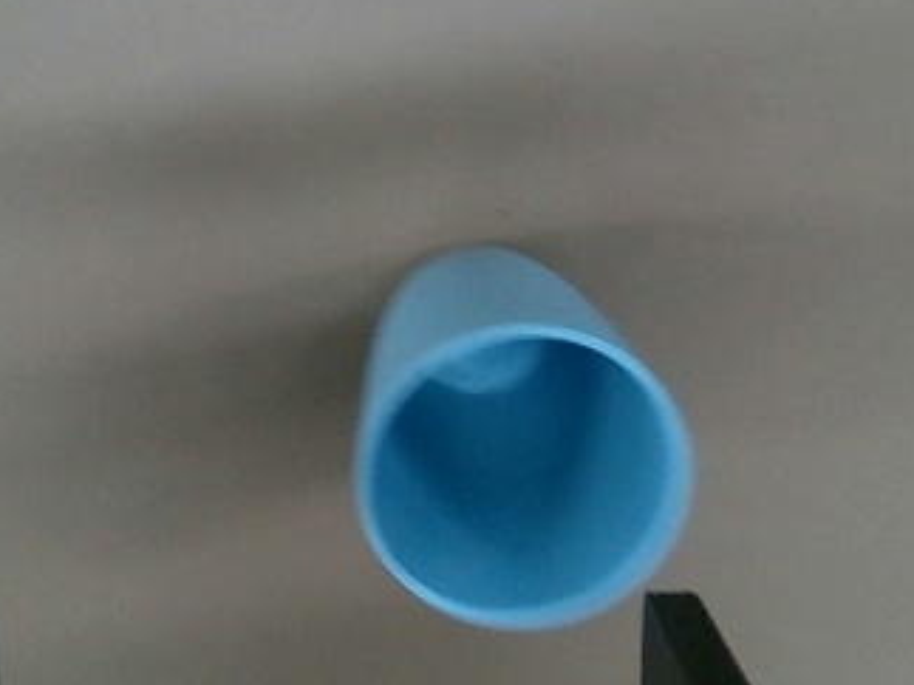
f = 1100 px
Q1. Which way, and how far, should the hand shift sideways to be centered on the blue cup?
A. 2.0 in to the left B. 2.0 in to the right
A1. B

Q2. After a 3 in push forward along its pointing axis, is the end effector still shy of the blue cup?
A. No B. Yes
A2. B

